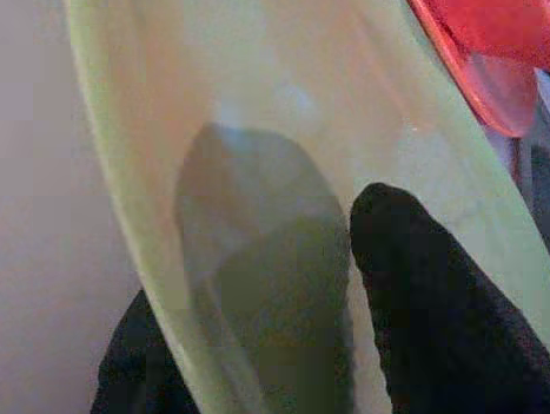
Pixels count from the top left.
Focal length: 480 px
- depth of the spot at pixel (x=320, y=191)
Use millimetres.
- about 114 mm
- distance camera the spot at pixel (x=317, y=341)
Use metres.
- about 0.092 m
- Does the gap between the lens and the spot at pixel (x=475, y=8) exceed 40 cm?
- no
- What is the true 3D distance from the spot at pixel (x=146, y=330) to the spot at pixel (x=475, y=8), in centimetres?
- about 24.5 cm
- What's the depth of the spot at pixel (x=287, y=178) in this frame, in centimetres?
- about 10.9 cm
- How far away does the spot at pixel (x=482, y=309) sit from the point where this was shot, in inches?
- about 2.5 in
